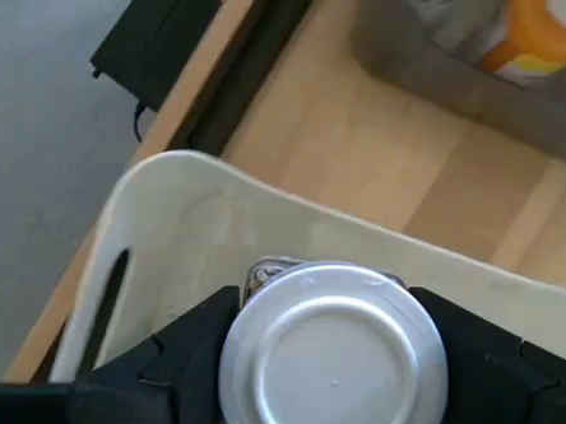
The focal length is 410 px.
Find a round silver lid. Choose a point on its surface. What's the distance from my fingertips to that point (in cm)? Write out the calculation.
Where the fingertips would meet: at (321, 305), depth: about 11.0 cm
Round silver lid: at (334, 360), depth: about 7.8 cm
Forward = object depth - fingertip depth = 7.8 - 11.0 = -3.2 cm
Right of the fingertips: about 0.0 cm
Down from the fingertips: about 0.5 cm
Straight-line distance = sqrt(forward^2 + right^2 + down^2) = sqrt((-3.2)^2 + 0.0^2 + 0.5^2) = 3.2 cm
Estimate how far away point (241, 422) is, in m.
0.08
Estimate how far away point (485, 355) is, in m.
0.07
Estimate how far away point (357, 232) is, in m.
0.21
